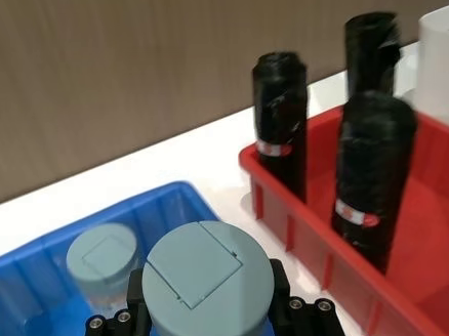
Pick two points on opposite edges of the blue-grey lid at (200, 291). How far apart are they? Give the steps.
Real size ≈ 4.9 cm
Edges: (144, 291), (273, 291)
Size in the image = 273 - 144 = 129 px
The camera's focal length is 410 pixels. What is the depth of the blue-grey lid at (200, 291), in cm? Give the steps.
Distance from the camera = focal length · real size / size in the image = 410 · 4.9 / 129 = 15.6 cm
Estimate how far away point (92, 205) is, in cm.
43.7
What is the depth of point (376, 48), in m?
0.317
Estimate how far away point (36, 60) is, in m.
0.402
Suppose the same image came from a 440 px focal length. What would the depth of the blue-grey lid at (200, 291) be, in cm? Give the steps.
Distance from the camera = focal length · real size / size in the image = 440 · 4.9 / 129 = 16.7 cm
